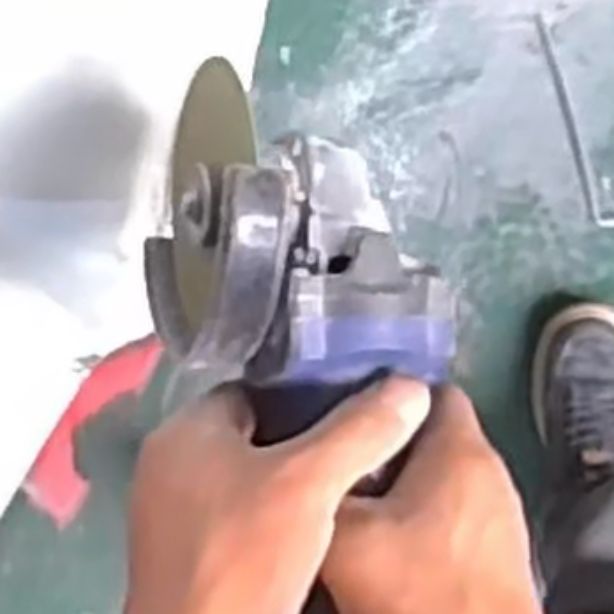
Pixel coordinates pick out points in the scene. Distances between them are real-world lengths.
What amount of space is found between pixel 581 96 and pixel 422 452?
34.68 inches

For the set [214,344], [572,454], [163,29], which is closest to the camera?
[214,344]

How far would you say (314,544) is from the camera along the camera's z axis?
459 millimetres

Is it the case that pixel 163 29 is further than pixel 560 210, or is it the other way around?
pixel 560 210

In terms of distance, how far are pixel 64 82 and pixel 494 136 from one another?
32.12 inches

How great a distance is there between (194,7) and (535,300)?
815 mm

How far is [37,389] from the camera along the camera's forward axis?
87.7 cm

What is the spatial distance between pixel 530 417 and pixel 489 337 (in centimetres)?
8.3

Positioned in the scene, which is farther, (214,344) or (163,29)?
(163,29)

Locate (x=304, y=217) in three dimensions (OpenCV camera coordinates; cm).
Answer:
(-0.1, -3.1, 49.9)

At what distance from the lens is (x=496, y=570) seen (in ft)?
1.56

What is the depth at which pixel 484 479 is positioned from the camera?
495 mm

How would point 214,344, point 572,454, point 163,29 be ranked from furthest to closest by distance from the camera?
1. point 572,454
2. point 163,29
3. point 214,344

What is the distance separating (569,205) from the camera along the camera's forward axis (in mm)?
1324

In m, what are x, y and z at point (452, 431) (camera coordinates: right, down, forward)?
(0.052, 0.045, 0.508)

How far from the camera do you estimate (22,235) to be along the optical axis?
32.68 inches

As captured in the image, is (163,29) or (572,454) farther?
(572,454)

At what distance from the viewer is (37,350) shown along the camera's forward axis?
34.10 inches

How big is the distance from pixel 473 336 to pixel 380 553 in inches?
33.95

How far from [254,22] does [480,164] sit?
0.76m

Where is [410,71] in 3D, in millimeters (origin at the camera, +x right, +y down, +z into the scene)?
(97, -222, 1332)

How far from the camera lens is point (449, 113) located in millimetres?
1324

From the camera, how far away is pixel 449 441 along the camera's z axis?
1.659ft
